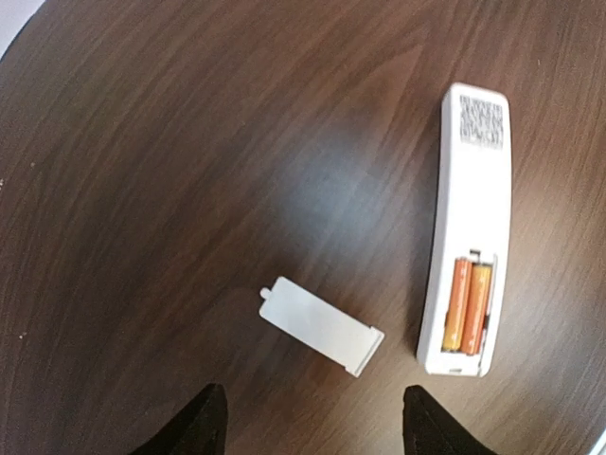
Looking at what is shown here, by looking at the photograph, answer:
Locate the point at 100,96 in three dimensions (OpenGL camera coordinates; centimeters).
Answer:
(-16.0, 10.7, -19.0)

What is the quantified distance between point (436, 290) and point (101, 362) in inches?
8.25

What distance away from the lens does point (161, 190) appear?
177 millimetres

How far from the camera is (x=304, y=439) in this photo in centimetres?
15.6

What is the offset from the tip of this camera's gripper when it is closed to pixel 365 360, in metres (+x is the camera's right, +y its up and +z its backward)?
(0.027, -0.011, -0.061)

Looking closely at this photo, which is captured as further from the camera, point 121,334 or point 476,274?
point 121,334

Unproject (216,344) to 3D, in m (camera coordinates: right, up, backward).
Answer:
(-0.053, -0.060, -0.165)

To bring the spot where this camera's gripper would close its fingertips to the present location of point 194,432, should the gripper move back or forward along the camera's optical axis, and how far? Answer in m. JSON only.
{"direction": "back", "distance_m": 0.026}

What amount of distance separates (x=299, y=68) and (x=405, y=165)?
8.7 cm

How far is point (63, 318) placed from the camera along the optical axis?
0.177 metres

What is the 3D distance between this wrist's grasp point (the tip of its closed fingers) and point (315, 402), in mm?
74

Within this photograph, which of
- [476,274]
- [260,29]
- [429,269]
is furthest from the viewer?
[260,29]

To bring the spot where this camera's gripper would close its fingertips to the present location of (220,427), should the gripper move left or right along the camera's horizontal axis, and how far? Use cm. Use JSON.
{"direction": "left", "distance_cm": 3.0}

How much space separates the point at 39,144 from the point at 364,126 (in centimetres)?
26.1

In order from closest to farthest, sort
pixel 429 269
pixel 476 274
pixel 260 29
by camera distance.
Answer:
1. pixel 476 274
2. pixel 429 269
3. pixel 260 29

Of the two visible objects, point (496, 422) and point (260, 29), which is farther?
point (260, 29)

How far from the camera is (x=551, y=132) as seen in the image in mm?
158

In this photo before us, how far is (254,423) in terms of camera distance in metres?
0.159

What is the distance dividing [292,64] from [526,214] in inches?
6.56

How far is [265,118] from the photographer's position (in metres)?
0.175

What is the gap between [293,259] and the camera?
16.6 cm

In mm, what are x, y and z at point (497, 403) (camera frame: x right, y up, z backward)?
(109, -97, -147)

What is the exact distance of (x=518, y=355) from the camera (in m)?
0.149

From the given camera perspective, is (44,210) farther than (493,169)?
Yes

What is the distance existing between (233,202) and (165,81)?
0.342 ft

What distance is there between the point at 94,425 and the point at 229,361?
132 mm

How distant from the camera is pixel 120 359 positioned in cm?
17.0
